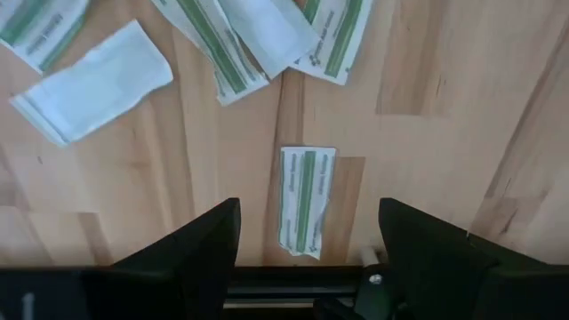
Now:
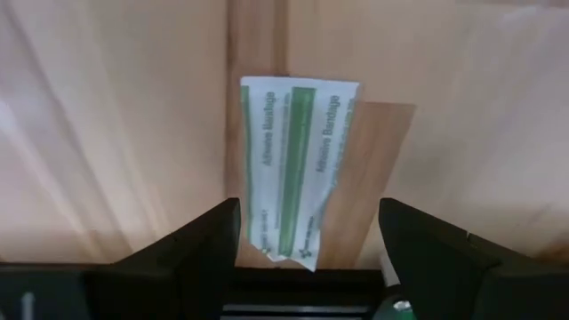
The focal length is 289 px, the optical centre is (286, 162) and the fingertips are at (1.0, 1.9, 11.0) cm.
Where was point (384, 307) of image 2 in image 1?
[364, 283]
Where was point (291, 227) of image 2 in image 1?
[304, 230]
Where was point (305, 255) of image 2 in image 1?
[313, 250]
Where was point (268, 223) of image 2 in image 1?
[291, 229]
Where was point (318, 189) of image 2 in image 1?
[319, 205]
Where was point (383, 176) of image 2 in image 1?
[355, 196]
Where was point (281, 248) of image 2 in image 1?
[298, 246]
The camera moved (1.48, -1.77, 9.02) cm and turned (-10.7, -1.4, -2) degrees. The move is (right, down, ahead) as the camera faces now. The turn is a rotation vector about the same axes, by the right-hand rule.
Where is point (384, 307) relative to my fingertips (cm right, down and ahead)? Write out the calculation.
Match in image 1: (364, 283)
Lens distortion: small
Corrected for the turn = (364, 283) rotated by (10.7, 1.4, 2) degrees = (364, 227)
Parallax in y = 227 - 307 = -80 px
Pixels from centre = 227 - 162 = 65 px
Depth = (focal length * move down - pixels from centre * move ahead) / parallax = (289 * (-1.77) - 65 * 9.02) / (-80) = (-511.53 - 586.3) / (-80) = -1097.83 / (-80) = 13.7 cm
Right of the camera = (x - centre x) * depth / focal length = (384 - 286) * 13.7 / 289 = 4.6 cm
Down from the camera = (y - centre y) * depth / focal length = (307 - 162) * 13.7 / 289 = 6.9 cm
Offset = (right, down, depth) - fingertips = (4.6, 6.9, 13.7) - (1.0, 1.9, 11.0) = (3.6, 5.0, 2.7) cm
Between the fingers? no
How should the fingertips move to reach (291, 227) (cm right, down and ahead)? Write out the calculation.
Match in image 1: (304, 230)
Lens distortion: small
Corrected for the turn = (304, 230) rotated by (10.7, 1.4, 2) degrees = (309, 176)
Parallax in y = 176 - 227 = -51 px
Pixels from centre = 176 - 162 = 14 px
Depth = (focal length * move down - pixels from centre * move ahead) / parallax = (289 * (-1.77) - 14 * 9.02) / (-51) = (-511.53 - 126.28) / (-51) = -637.81 / (-51) = 12.5 cm
Right of the camera = (x - centre x) * depth / focal length = (291 - 286) * 12.5 / 289 = 0.2 cm
Down from the camera = (y - centre y) * depth / focal length = (227 - 162) * 12.5 / 289 = 2.8 cm
Offset = (right, down, depth) - fingertips = (0.2, 2.8, 12.5) - (1.0, 1.9, 11.0) = (-0.8, 0.9, 1.5) cm
Between the fingers? maybe
